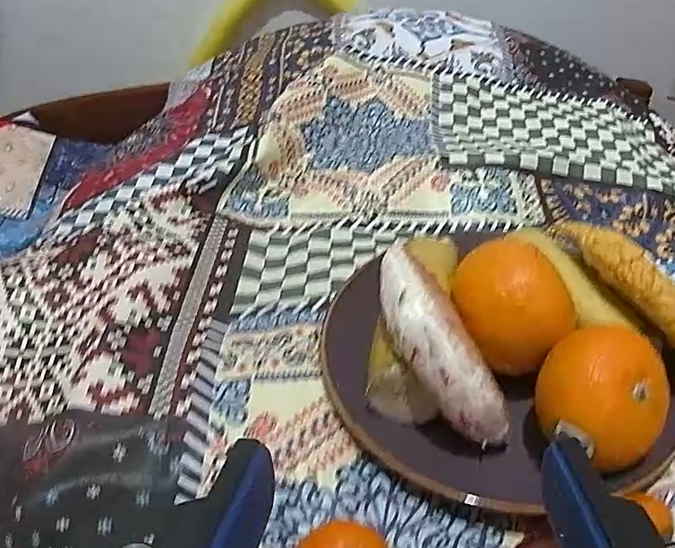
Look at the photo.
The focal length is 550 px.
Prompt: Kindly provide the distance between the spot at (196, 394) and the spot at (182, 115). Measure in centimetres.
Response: 42.1 centimetres

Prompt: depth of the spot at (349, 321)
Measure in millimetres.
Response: 283 millimetres

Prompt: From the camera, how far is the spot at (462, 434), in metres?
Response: 0.237 metres

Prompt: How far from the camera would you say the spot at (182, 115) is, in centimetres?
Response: 58.3 centimetres

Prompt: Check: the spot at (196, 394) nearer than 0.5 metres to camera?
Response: yep

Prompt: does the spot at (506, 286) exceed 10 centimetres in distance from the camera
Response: yep

